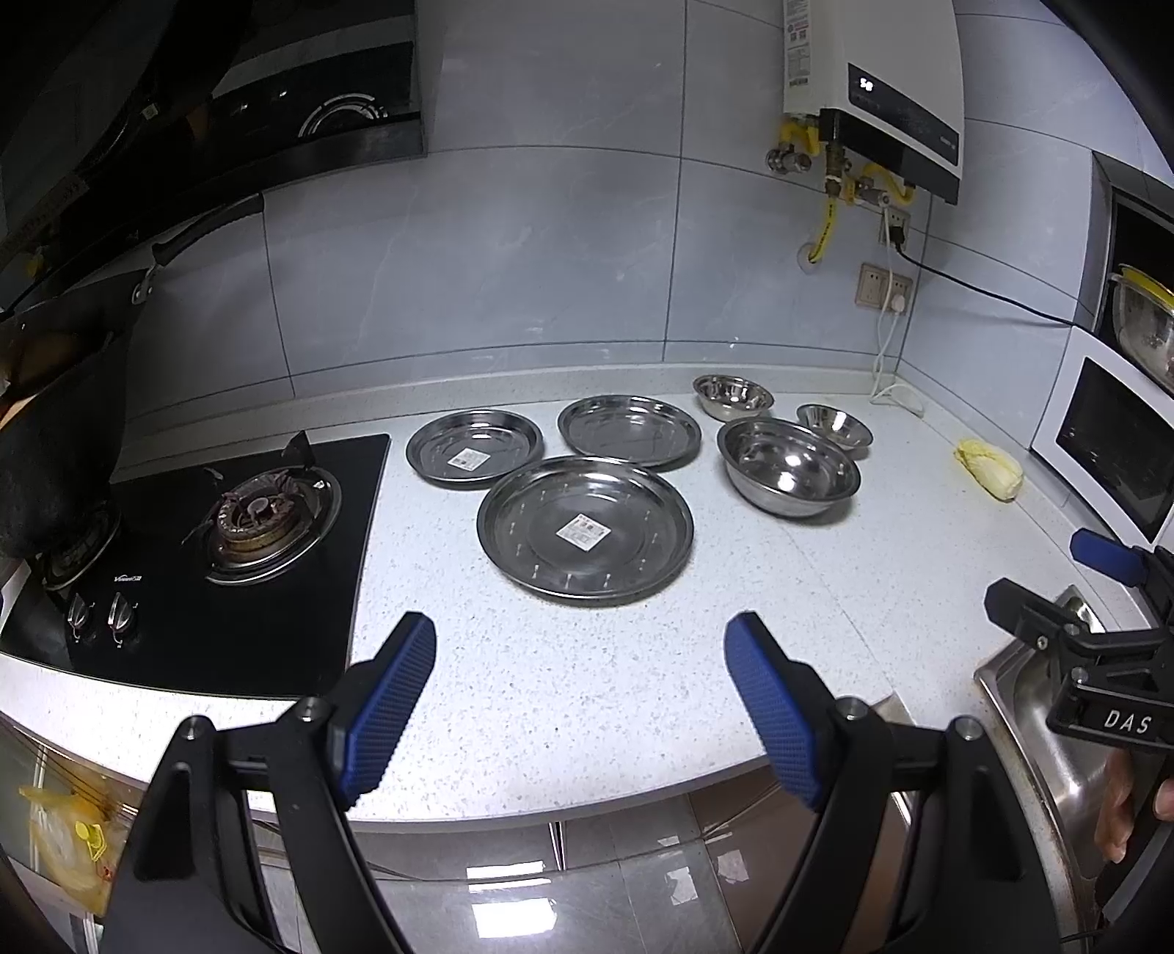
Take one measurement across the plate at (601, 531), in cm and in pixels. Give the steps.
Physical size: about 20.4 cm
Edge pixels: (478, 520), (692, 540)
Size in pixels = sqrt((692 - 478)^2 + (540 - 520)^2) = 215 px
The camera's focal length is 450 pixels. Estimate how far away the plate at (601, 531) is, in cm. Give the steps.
Distance from the camera = focal length * physical size / size in pixels = 450 * 20.4 / 215 = 42.7 cm
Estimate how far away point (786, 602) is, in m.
0.367
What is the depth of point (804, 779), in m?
0.062
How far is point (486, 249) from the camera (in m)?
0.522
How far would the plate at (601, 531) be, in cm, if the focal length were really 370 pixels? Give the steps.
Distance from the camera = focal length * physical size / size in pixels = 370 * 20.4 / 215 = 35.1 cm
